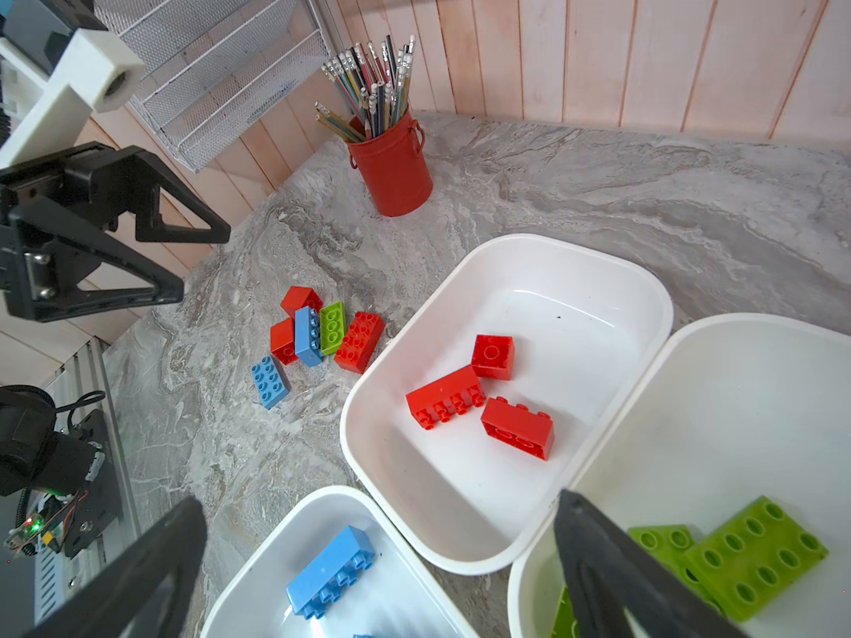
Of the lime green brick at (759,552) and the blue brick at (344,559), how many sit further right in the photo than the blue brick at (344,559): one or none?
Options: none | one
one
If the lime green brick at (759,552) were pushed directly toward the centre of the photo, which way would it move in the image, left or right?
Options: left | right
left
